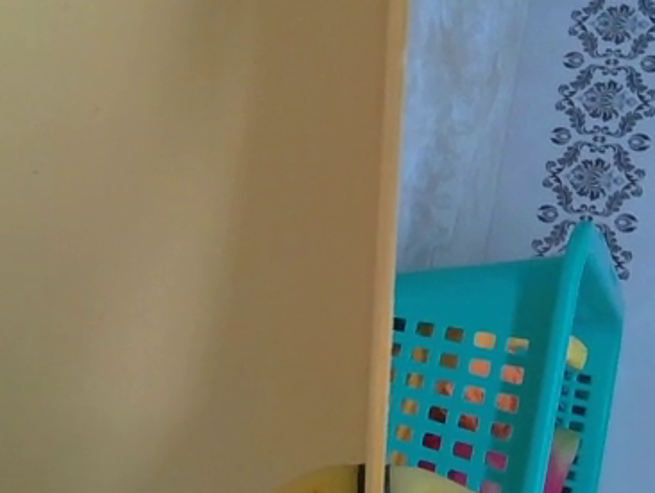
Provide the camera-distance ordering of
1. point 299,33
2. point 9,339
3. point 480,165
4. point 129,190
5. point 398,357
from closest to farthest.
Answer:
point 299,33
point 129,190
point 9,339
point 398,357
point 480,165

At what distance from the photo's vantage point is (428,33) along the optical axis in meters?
0.367

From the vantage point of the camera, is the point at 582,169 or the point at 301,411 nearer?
the point at 301,411

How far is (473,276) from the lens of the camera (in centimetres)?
28.4

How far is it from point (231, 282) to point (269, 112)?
33 millimetres

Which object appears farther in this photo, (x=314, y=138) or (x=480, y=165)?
(x=480, y=165)

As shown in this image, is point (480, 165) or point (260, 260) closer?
point (260, 260)

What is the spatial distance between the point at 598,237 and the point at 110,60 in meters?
0.213

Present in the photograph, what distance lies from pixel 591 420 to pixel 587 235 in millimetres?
243

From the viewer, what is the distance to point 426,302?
11.44 inches

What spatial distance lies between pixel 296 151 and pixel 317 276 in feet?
0.075

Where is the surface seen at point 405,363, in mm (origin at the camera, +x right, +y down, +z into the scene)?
(32, 48, 288)

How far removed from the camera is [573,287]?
246 millimetres

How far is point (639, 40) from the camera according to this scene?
0.500 m

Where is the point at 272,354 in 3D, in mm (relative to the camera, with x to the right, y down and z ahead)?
(-10, 20, 135)

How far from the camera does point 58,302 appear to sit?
153mm

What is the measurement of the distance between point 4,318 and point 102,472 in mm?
40

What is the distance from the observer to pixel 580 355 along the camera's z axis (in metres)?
0.369

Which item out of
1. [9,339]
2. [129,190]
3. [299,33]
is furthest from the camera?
[9,339]

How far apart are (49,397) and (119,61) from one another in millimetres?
76

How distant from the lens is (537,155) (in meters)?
0.519

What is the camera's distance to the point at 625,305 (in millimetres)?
474

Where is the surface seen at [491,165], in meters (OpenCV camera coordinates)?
(0.120, -0.059, 0.508)
